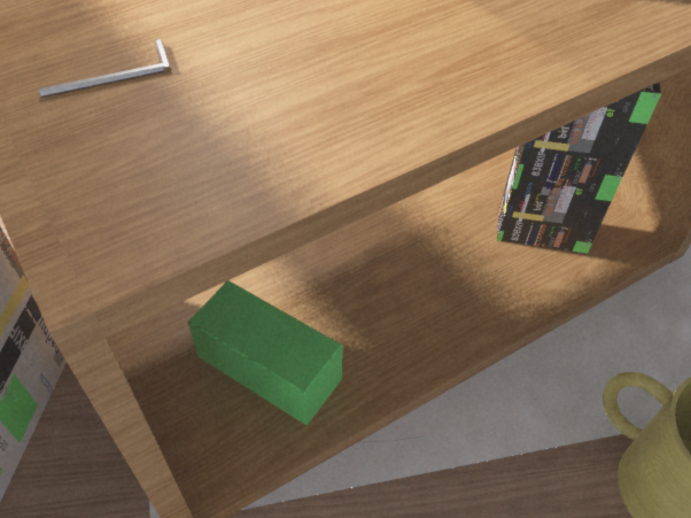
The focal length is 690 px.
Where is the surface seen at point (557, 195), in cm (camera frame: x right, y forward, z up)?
(17.3, 57.6, 5.1)

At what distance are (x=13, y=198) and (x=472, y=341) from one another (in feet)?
1.23

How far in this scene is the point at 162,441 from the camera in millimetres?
503

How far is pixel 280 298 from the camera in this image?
0.59 metres

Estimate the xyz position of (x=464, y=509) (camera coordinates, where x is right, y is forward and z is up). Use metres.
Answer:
(0.085, 0.494, -0.180)

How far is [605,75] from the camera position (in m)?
0.36

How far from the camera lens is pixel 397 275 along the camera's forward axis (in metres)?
0.60

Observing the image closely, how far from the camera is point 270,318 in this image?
1.674ft

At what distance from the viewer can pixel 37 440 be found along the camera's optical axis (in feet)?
1.71

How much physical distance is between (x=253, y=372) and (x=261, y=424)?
0.04 metres

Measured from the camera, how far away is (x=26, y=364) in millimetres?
502

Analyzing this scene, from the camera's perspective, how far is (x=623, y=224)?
2.116ft

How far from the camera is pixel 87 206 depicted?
0.30 meters

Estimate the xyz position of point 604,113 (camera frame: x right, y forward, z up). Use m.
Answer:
(0.185, 0.507, 0.104)
